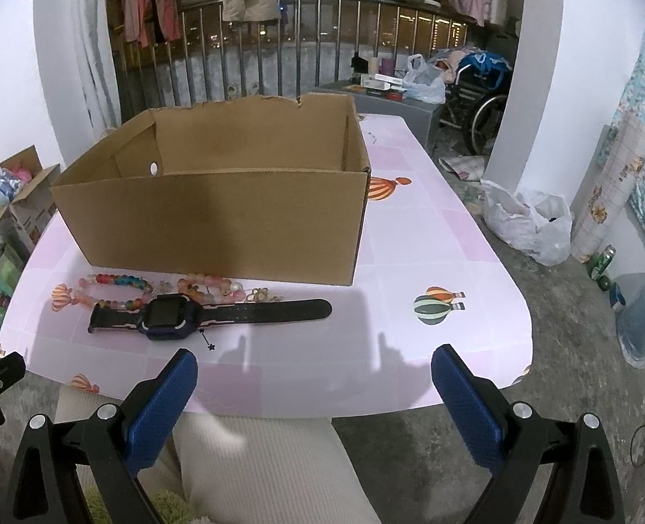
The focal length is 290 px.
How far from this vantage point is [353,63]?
156.3 centimetres

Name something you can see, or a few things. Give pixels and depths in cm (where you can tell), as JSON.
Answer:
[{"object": "black smartwatch", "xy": [209, 315], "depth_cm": 23.5}, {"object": "open cardboard box", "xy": [221, 204], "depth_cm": 21.2}, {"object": "colourful bead bracelet", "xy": [120, 289]}, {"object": "small star charm", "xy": [210, 347], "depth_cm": 22.8}, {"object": "pale pink bead bracelet", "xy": [212, 287]}, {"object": "white plastic bag", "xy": [527, 223], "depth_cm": 100.1}]

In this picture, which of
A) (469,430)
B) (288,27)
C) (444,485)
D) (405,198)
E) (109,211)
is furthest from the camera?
(288,27)

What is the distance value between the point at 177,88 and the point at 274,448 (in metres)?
2.62

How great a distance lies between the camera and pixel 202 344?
229mm

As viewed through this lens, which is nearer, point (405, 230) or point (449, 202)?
point (405, 230)

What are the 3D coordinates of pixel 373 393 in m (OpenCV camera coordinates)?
(0.041, 0.102, 0.207)

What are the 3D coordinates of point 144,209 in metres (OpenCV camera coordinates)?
(-0.153, -0.047, 0.213)

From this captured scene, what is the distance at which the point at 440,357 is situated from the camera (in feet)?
0.33

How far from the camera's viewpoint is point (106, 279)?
10.47 inches

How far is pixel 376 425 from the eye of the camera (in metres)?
0.65

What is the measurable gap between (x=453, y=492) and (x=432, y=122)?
4.178ft

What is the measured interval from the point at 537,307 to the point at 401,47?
208.0 cm

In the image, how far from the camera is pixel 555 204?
40.84 inches

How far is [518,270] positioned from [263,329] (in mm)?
1166

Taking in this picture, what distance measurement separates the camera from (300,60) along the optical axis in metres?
1.87

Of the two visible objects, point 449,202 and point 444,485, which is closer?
point 449,202

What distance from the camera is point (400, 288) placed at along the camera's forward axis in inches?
11.00
